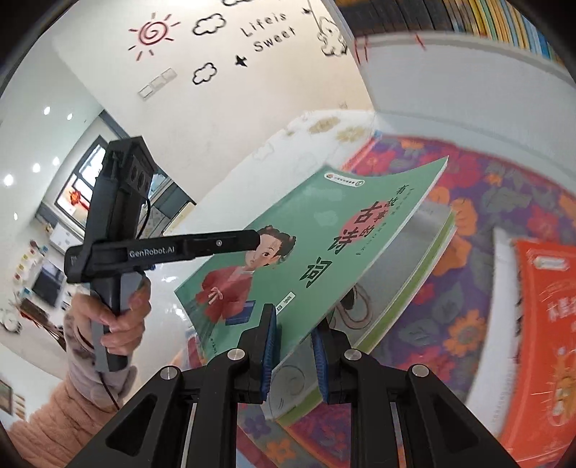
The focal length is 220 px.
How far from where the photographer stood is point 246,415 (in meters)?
0.20

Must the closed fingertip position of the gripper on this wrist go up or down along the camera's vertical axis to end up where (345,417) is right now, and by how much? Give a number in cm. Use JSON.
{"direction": "down", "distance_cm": 10.7}

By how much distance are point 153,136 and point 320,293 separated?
1.45 meters

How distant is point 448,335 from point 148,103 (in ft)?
5.17

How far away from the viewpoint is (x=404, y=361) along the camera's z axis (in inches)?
6.21

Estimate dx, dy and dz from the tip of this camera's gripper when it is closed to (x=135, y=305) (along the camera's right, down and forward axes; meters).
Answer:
(-0.125, 0.004, 0.014)

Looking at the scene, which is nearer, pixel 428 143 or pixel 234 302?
pixel 234 302

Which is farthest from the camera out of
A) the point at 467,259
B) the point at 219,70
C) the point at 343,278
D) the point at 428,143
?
the point at 219,70

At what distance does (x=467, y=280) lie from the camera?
0.530 feet

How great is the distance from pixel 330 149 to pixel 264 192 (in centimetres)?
17.7

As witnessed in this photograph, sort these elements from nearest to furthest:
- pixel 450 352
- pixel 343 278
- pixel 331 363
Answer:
pixel 331 363 → pixel 343 278 → pixel 450 352

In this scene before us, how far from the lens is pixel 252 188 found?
51.1 centimetres

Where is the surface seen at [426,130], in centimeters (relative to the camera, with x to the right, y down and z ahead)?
(27.5, -25.1, 33.4)

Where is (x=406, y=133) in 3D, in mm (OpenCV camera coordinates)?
(237, -248, 356)

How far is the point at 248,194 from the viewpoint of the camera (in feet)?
1.65

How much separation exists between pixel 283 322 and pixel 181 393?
0.07 meters

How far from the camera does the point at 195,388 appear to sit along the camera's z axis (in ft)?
0.21

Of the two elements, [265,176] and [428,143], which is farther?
[265,176]

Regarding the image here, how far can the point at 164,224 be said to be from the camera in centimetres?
141.3

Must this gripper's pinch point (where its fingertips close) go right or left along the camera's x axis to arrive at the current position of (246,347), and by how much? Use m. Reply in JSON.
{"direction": "left", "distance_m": 0.019}

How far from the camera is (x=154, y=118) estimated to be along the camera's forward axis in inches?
37.97

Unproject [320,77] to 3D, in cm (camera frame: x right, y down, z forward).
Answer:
(23.9, -139.9, 131.8)

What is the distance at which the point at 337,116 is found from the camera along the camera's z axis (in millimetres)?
522

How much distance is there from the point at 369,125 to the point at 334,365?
524mm

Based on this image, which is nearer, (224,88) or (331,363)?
(331,363)

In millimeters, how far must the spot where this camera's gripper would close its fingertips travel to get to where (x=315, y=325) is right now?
27

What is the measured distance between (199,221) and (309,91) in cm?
146.2
